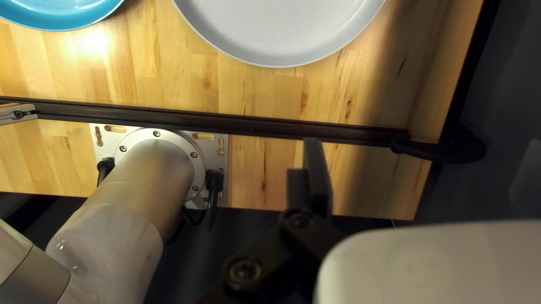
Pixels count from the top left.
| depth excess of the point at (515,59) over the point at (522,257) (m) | 0.341 |
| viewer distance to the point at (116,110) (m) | 0.459 |
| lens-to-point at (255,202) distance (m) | 0.527 |
